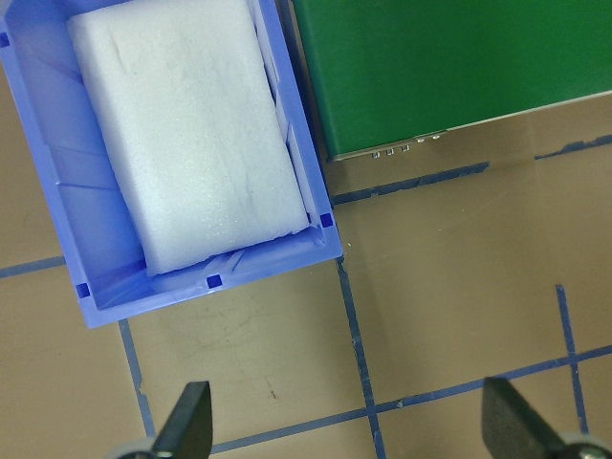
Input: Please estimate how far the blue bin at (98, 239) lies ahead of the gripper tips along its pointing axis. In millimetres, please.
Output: I'd say 205 mm.
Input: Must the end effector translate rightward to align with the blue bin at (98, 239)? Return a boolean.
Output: false
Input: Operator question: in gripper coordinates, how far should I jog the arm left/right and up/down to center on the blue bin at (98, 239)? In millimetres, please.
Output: Move the gripper 184 mm to the left and 29 mm up.
